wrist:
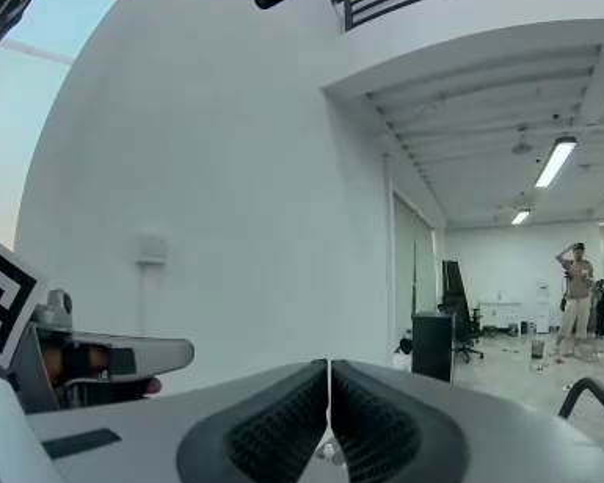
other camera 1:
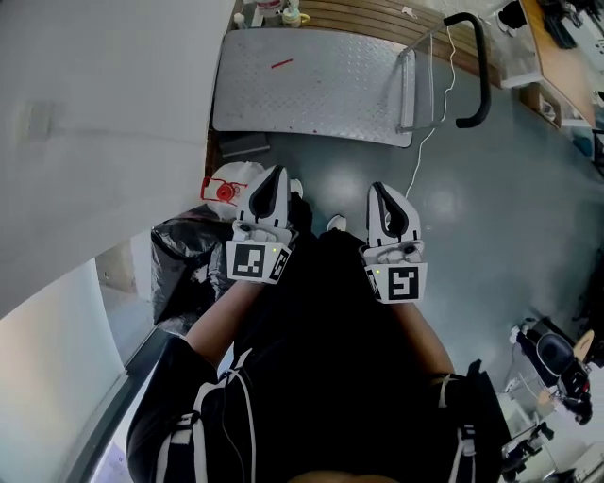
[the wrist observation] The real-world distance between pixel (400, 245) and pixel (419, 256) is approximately 1.13 m.
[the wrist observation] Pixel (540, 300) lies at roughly 3.59 m from the camera.
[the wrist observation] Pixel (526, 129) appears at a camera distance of 1.60 m.
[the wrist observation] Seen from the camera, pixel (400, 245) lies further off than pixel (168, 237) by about 2.37 m.
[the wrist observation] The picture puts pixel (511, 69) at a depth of 1.09 m.
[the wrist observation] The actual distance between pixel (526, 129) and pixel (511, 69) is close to 0.90 m.
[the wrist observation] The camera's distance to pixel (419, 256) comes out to 3.89 m.
